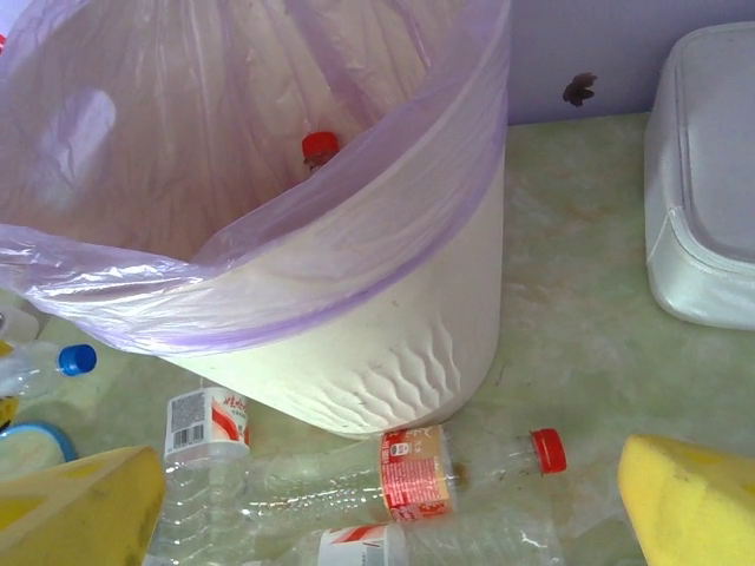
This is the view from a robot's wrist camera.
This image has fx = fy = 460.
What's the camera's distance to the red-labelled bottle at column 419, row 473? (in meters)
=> 0.313
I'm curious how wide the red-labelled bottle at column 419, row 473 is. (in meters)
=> 0.061
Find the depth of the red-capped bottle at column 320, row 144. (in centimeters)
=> 38.2
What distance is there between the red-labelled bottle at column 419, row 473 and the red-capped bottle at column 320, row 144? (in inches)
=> 10.5
